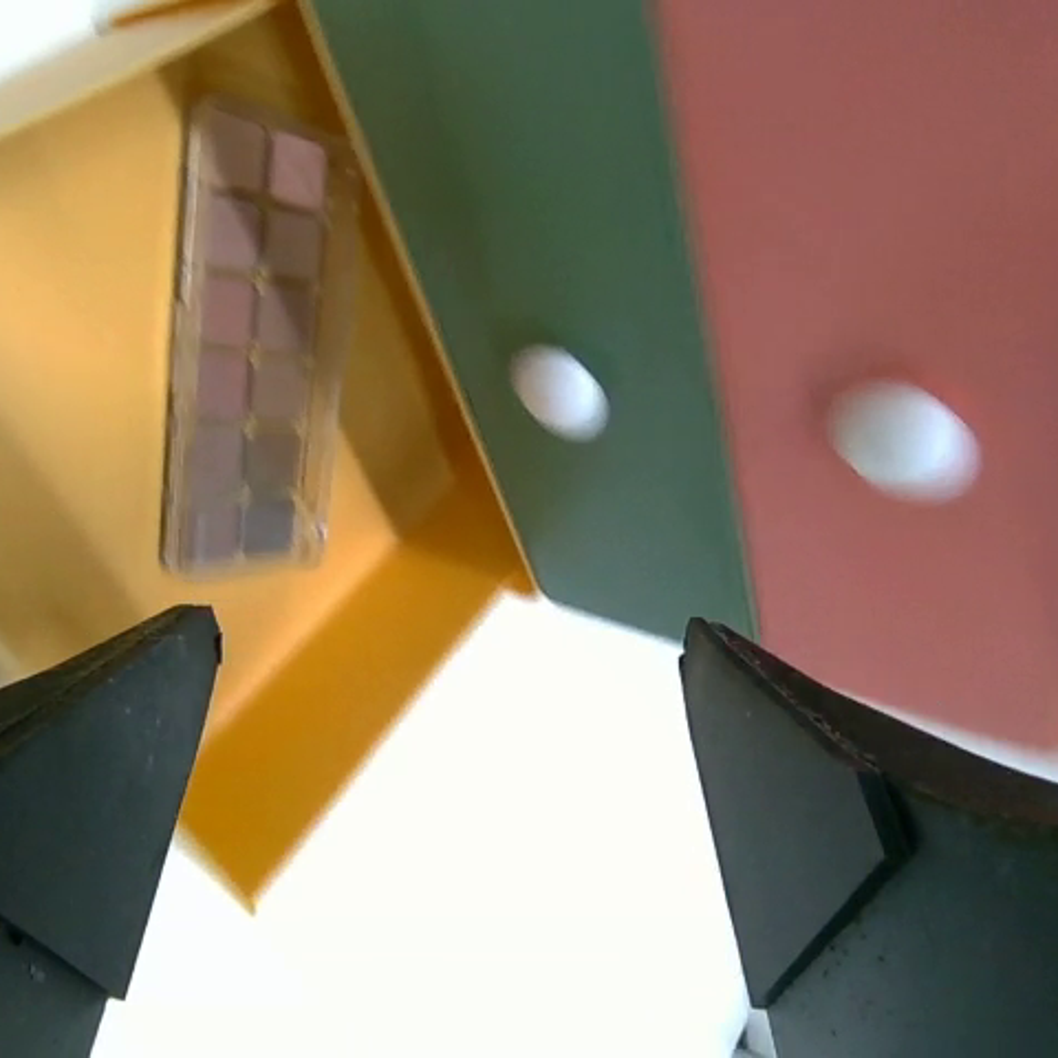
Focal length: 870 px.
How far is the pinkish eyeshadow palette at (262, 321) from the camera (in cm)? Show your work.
Physical span ≈ 13.3 cm
Opposite edges: (247, 564), (275, 116)
Span in pixels = √((275 - 247)² + (564 - 116)²) = 449 px
Distance from the camera = focal length · physical span / span in pixels = 870 · 13.3 / 449 = 25.8 cm
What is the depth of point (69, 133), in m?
0.209
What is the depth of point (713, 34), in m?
0.132
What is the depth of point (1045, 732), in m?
0.191
